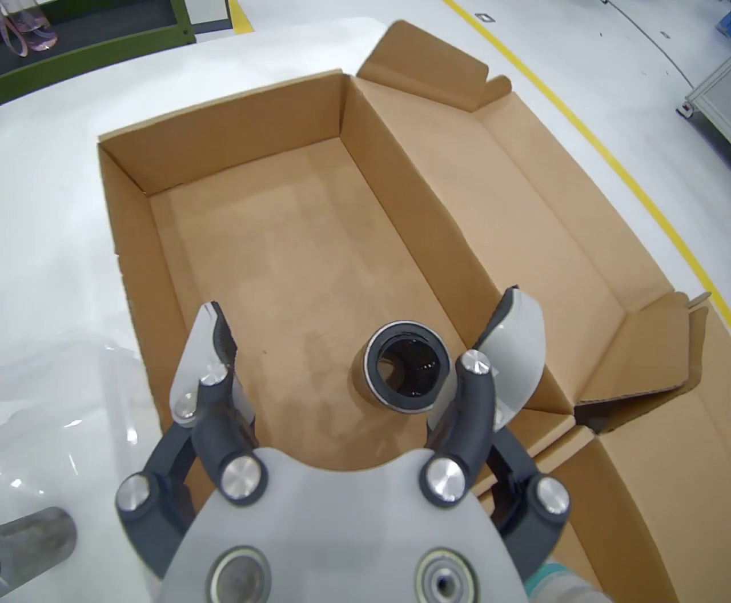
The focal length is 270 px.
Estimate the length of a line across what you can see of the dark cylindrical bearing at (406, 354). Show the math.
Actual span ~ 5.1 cm
Endpoints: (382, 405), (422, 324)
Apparent span = sqrt((422 - 382)**2 + (405 - 324)**2) = 90 px
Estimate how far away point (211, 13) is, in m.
1.273
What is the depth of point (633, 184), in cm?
127.7
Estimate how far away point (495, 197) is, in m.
0.243
